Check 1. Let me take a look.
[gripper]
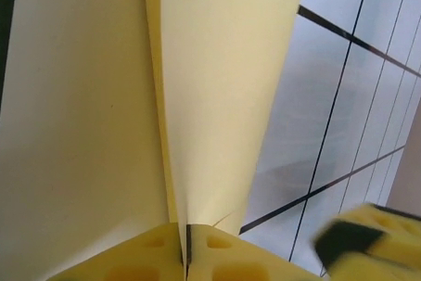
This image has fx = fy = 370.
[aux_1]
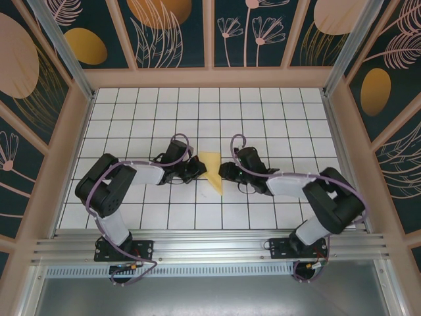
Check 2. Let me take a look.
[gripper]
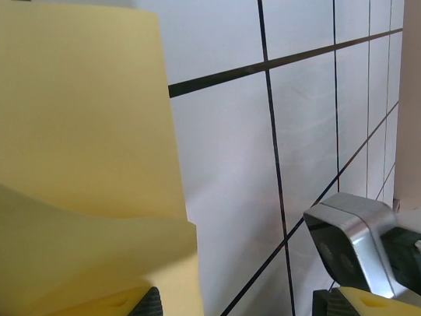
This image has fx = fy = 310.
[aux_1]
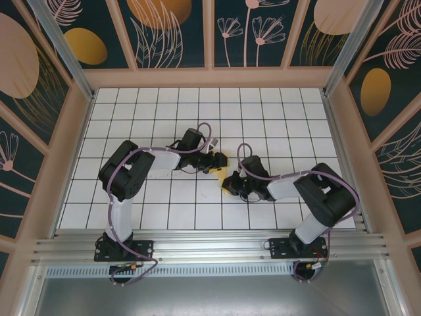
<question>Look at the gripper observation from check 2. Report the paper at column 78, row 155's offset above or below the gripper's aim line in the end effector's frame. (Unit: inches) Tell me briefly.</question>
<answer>Roughly 1.8 in up.</answer>
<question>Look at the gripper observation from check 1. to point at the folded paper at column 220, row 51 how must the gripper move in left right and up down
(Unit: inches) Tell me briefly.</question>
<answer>About 0.4 in to the right and 1.4 in up.</answer>
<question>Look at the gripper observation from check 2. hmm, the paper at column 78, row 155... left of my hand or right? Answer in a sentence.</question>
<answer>That's left.</answer>
